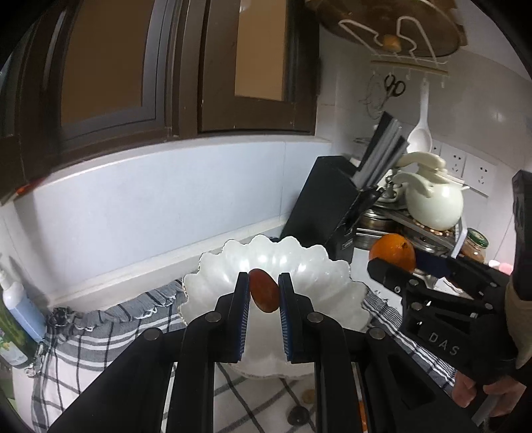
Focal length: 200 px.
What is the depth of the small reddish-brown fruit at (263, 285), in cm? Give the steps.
Physical size ≈ 2.5 cm
Opposite edges: (263, 270), (265, 312)
Apparent size = √((265 - 263)² + (312 - 270)²) = 42 px
Distance = focal length × physical size / apparent size = 200 × 2.5 / 42 = 11.9 cm
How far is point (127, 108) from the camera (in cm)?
30.9
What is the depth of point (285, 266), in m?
0.395
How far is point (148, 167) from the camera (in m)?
0.276
